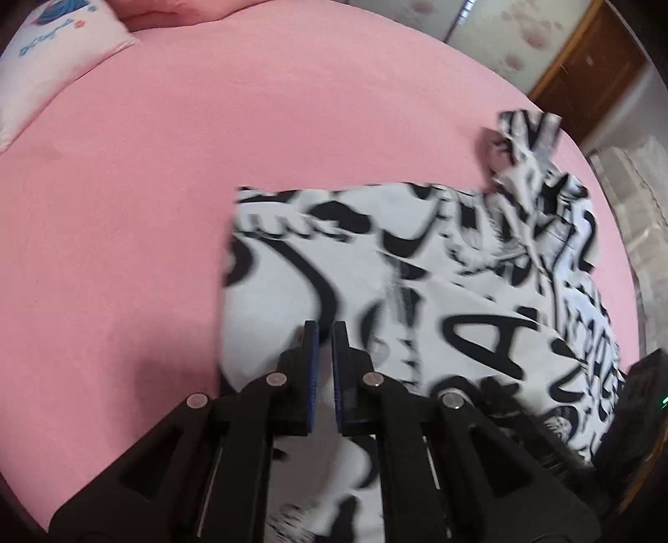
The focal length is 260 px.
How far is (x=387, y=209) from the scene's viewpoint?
0.190m

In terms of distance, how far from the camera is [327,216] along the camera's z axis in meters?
0.177

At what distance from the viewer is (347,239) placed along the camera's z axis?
180 mm

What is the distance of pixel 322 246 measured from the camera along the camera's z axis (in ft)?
0.570
